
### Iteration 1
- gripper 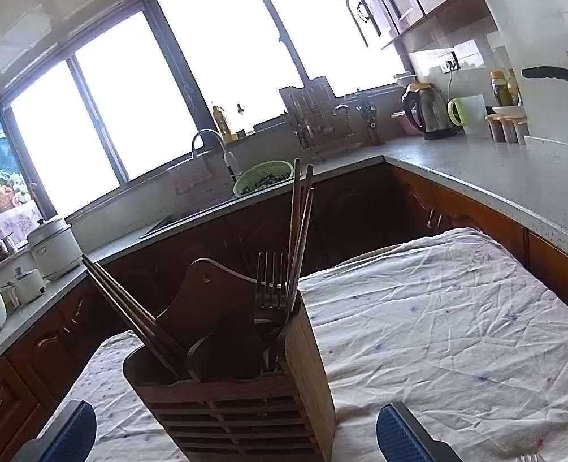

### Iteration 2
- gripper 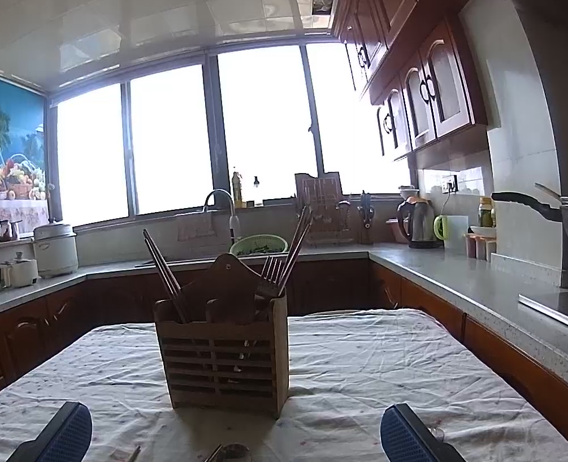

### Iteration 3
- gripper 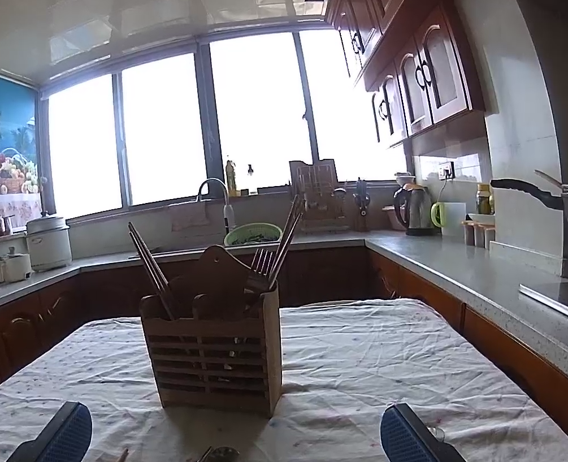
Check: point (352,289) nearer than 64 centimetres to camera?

nope

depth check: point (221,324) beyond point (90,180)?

nope

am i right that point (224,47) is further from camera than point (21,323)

yep

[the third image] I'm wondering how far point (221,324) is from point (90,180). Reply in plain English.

As the crow flies, point (90,180) to point (221,324) is 244 centimetres.

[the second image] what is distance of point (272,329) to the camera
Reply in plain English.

The camera is separated from point (272,329) by 36 centimetres.

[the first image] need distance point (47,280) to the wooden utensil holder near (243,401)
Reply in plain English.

Measured in 3D, the distance from point (47,280) to the wooden utensil holder near (243,401) is 181 centimetres.

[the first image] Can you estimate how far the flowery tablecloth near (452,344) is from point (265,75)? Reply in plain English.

The real-world distance between point (265,75) and the flowery tablecloth near (452,344) is approximately 199 centimetres.

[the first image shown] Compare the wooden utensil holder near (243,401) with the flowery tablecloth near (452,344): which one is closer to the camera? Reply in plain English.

Of the wooden utensil holder near (243,401) and the flowery tablecloth near (452,344), the lower depth value goes to the wooden utensil holder.

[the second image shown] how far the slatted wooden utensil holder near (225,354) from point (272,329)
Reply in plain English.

The distance separating the slatted wooden utensil holder near (225,354) and point (272,329) is roughly 6 centimetres.

